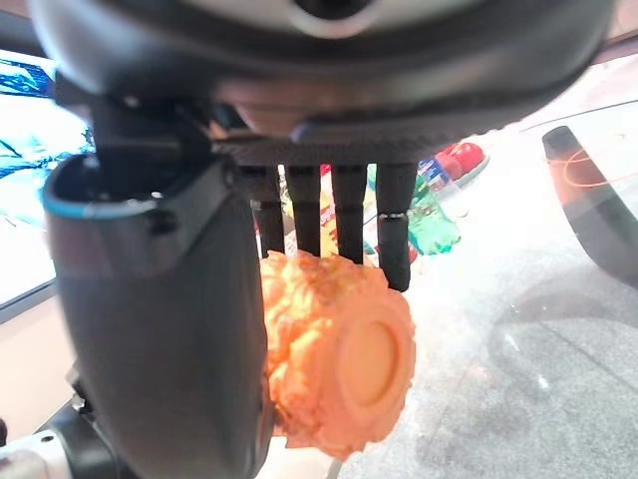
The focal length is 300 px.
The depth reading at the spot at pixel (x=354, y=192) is 138 millimeters.
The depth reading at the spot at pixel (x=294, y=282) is 111 millimeters.
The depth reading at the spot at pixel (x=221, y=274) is 53 millimeters.
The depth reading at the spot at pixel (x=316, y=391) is 92 millimeters.
